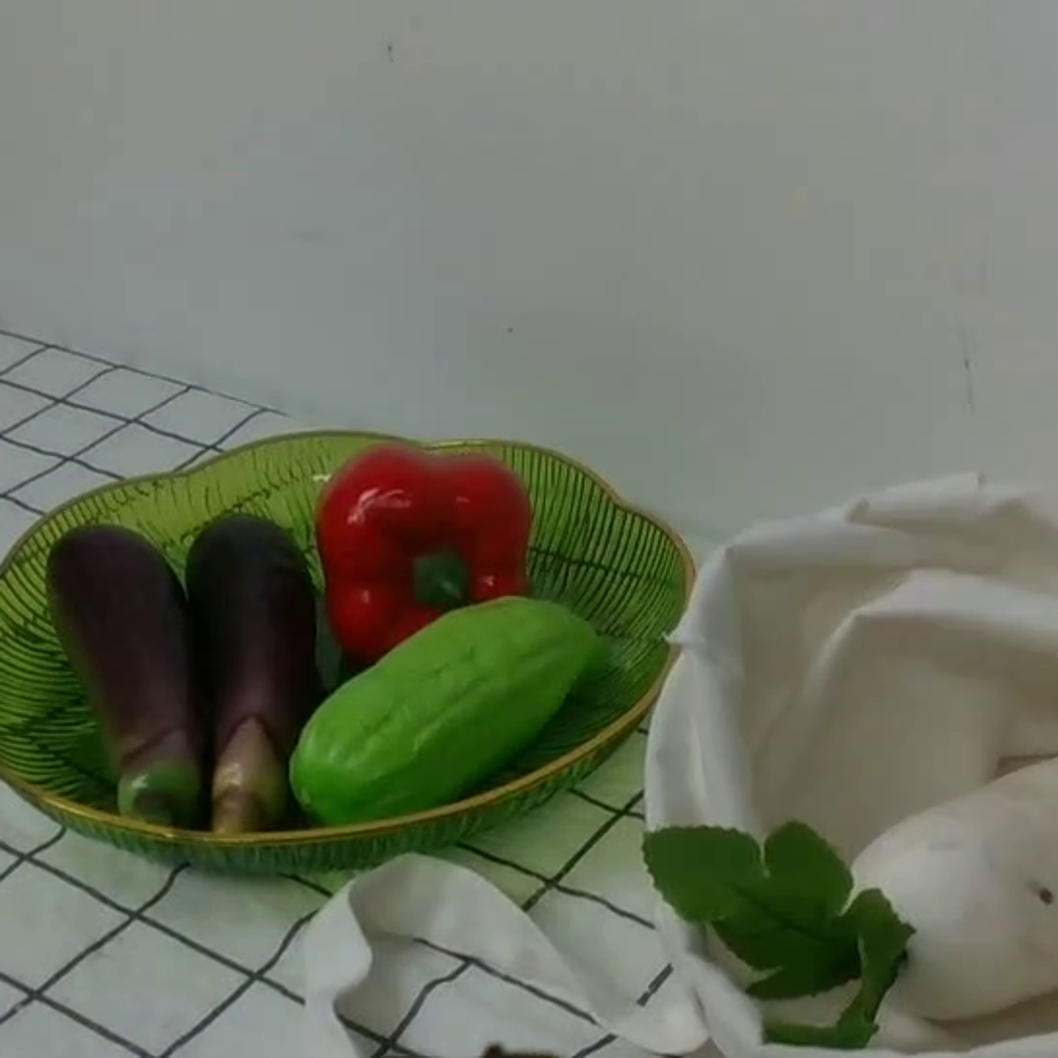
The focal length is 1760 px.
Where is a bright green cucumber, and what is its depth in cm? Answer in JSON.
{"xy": [437, 715], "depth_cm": 49.2}
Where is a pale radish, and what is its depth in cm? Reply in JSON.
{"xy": [1041, 870], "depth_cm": 41.7}
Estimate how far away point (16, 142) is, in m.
0.770
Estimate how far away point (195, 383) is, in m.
0.780
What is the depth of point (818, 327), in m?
0.589
